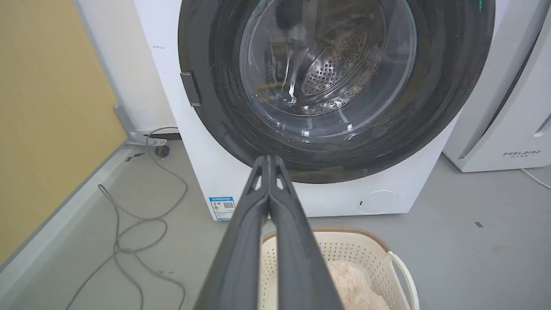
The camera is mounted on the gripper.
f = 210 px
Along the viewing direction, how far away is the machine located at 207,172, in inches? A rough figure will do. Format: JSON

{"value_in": 21}

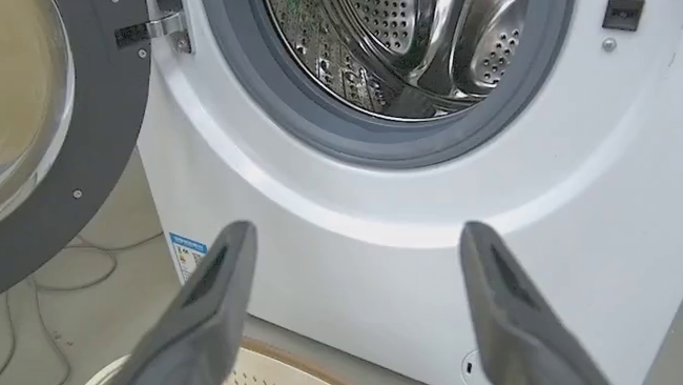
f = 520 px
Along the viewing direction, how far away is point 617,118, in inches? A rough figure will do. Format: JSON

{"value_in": 15}

